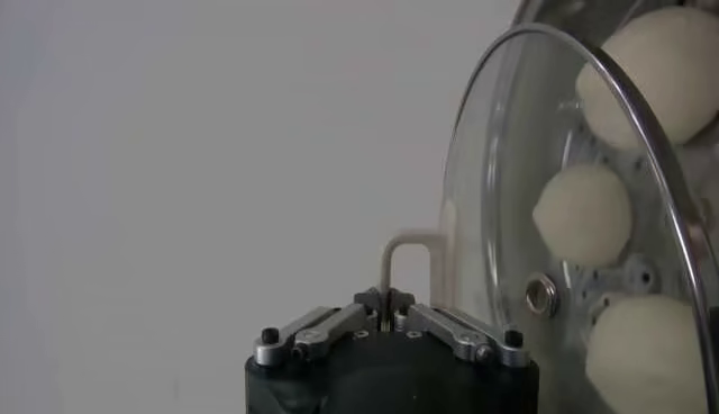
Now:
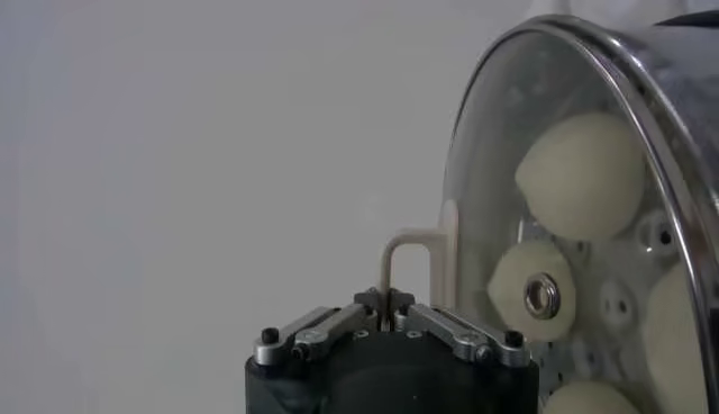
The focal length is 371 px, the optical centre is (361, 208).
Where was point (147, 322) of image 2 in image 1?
[179, 273]
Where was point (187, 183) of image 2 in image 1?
[213, 136]
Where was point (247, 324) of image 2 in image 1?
[276, 275]
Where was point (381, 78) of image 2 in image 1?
[409, 25]
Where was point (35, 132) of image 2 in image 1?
[63, 85]
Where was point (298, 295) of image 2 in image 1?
[326, 247]
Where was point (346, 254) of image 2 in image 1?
[374, 207]
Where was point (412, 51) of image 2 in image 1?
out of view
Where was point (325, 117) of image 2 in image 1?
[351, 67]
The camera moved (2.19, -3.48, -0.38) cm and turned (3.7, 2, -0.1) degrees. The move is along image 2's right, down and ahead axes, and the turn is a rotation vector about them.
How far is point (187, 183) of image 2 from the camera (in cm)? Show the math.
Same point in image 1: (213, 136)
Lens distortion: small
Without the rotation = (213, 136) rotated by (-3.7, -2, 0.1) degrees = (200, 159)
Shift in y = 159 - 183 = -24 px
Pixels from centre = 159 - 208 = -49 px
Depth = (focal length × move down - pixels from centre × move ahead) / shift = (371 × (-3.48) - (-49) × (-0.38)) / (-24) = (-1291.08 - 18.62) / (-24) = -1309.7 / (-24) = 54.6 cm
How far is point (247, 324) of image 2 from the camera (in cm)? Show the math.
Same point in image 1: (276, 275)
Lens distortion: small
Without the rotation = (276, 275) rotated by (-3.7, -2, 0.1) degrees = (261, 301)
Shift in y = 301 - 324 = -23 px
Pixels from centre = 301 - 208 = 93 px
Depth = (focal length × move down - pixels from centre × move ahead) / shift = (371 × (-3.48) - 93 × (-0.38)) / (-23) = (-1291.08 - (-35.34)) / (-23) = -1255.74 / (-23) = 54.6 cm
